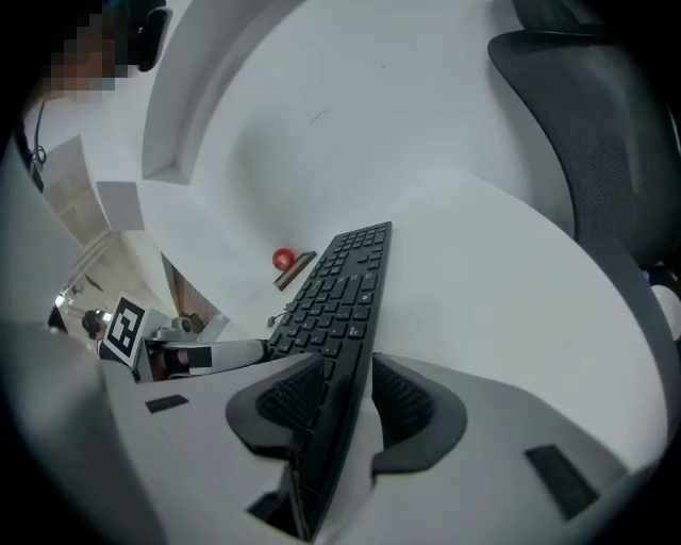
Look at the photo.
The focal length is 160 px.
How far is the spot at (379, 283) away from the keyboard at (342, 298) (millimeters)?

approximately 42 millimeters

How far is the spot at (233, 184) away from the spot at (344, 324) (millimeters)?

approximately 603 millimeters

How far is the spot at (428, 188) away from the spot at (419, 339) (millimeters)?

approximately 349 millimeters

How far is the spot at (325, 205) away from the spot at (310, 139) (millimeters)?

approximately 175 millimeters

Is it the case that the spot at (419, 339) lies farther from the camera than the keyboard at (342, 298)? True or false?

false

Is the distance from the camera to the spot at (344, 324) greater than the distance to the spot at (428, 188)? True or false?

false

